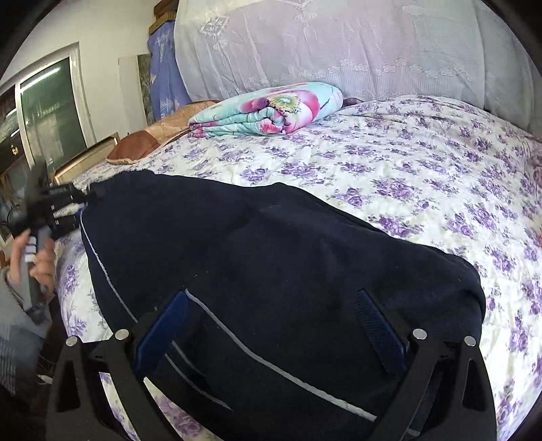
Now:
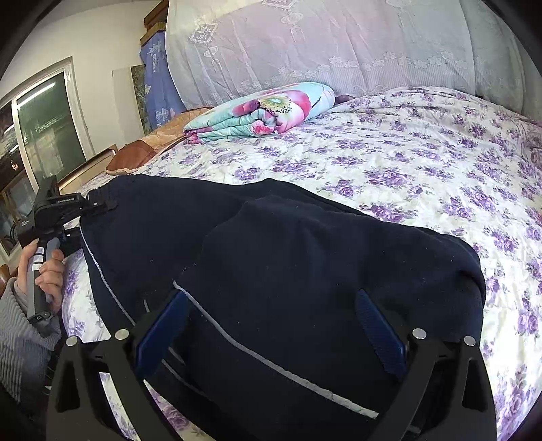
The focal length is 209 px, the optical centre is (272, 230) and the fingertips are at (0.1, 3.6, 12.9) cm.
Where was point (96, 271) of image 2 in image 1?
[97, 269]
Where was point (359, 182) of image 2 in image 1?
[367, 191]
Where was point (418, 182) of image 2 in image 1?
[425, 196]
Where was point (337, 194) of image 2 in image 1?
[346, 203]
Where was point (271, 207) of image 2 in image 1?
[287, 217]
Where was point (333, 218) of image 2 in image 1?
[350, 233]
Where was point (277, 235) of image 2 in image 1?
[294, 247]
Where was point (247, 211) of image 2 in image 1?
[261, 220]
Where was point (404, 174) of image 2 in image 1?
[411, 187]
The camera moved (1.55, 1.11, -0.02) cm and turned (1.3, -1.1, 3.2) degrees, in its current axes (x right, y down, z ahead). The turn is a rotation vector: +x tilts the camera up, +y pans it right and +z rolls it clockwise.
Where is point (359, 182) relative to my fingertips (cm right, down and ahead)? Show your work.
Match in image 1: (367, 191)
Lens distortion: too large to triangulate
Depth: about 26.7 cm
Right of the camera: about 12.1 cm
Down from the camera: about -6.7 cm
Offset = (right, down, depth) - fingertips = (12.1, -6.7, 26.7) - (0.1, 3.6, 12.9) = (12.0, -10.3, 13.8) cm
Is that point where the fingertips would close? no
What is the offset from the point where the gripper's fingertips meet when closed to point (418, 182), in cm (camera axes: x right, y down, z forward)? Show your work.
Match in image 1: (425, 196)
Lens distortion: too large to triangulate
Depth: about 23.6 cm
Right of the camera: about 20.7 cm
Down from the camera: about -6.8 cm
Offset = (right, down, depth) - fingertips = (20.7, -6.8, 23.6) - (0.1, 3.6, 12.9) = (20.6, -10.4, 10.7) cm
Is that point where the fingertips would close? no
